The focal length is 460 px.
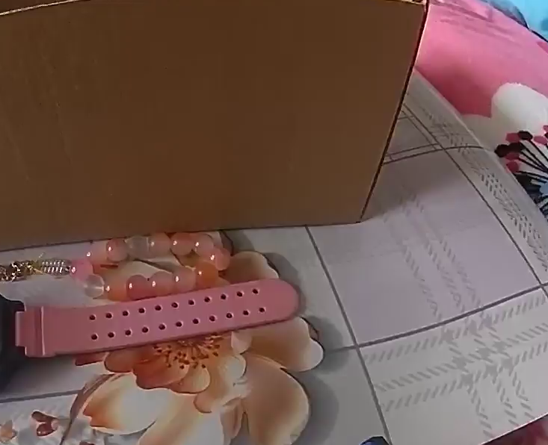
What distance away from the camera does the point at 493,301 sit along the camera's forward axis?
19.1 cm

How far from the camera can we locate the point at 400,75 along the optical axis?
16.4 cm

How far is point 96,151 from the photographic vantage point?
0.526ft

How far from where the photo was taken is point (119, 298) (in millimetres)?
177

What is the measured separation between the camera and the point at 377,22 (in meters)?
0.144

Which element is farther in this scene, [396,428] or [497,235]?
[497,235]

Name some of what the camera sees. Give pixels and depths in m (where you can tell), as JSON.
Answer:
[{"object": "cardboard box", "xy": [55, 126], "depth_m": 0.147}, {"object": "peach bead bracelet", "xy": [167, 268]}]

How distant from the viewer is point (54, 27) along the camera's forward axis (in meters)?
0.120

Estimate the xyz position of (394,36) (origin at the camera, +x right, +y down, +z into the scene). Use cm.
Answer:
(4.5, -6.6, 15.0)

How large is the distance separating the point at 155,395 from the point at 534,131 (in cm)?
29.8

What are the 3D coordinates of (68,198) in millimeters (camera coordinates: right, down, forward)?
(-82, -12, 174)

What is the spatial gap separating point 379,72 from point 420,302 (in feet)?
0.317

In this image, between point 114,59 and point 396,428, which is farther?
point 396,428

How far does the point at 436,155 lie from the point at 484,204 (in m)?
0.042

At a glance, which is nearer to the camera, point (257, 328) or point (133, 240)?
point (257, 328)

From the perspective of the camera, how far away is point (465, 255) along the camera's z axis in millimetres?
208

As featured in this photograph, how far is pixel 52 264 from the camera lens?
185 mm

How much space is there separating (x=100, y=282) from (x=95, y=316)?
0.71 inches
